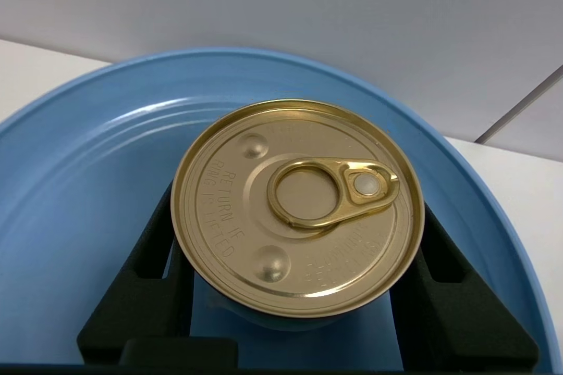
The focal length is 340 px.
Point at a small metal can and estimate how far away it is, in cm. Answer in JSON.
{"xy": [298, 207], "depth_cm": 8.8}
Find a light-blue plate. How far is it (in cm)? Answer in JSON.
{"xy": [36, 210], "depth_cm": 13.1}
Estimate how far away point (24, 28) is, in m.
0.18
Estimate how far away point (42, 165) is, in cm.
13.4
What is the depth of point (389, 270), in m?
0.08
